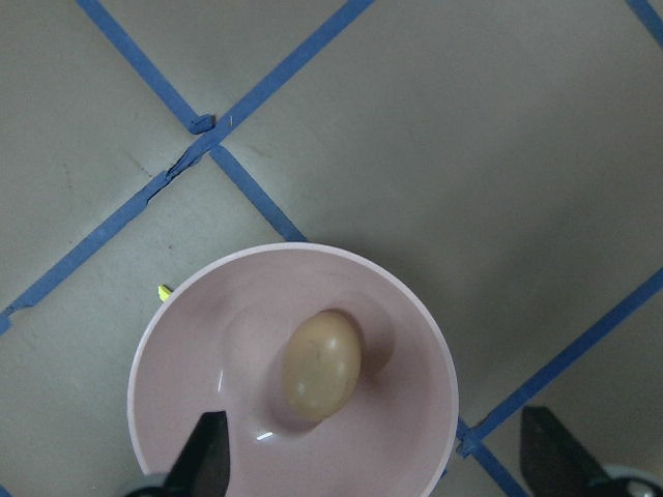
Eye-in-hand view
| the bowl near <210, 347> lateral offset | left: 8.1cm |
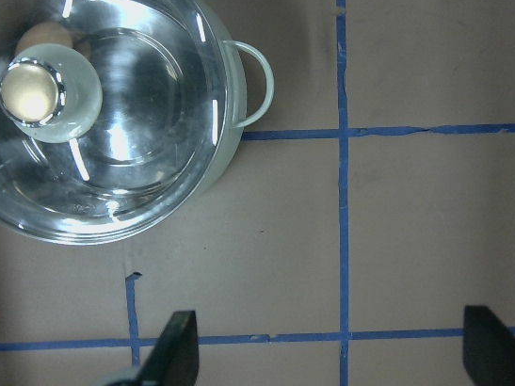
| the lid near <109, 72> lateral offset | left: 19.0cm |
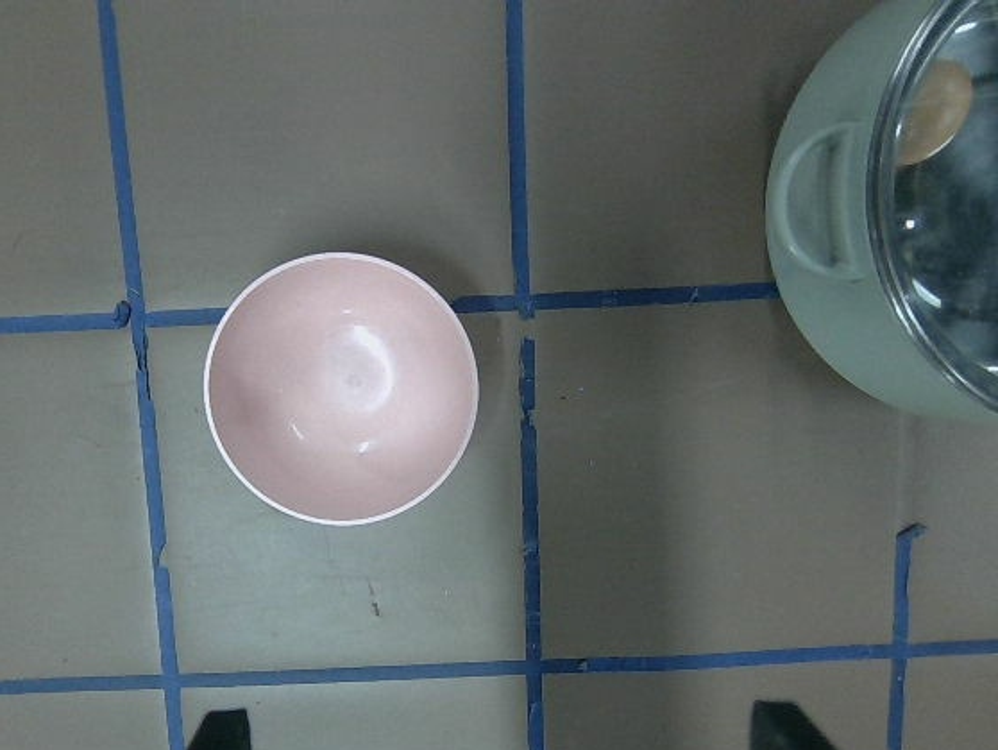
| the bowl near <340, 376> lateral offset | left: 6.8cm |
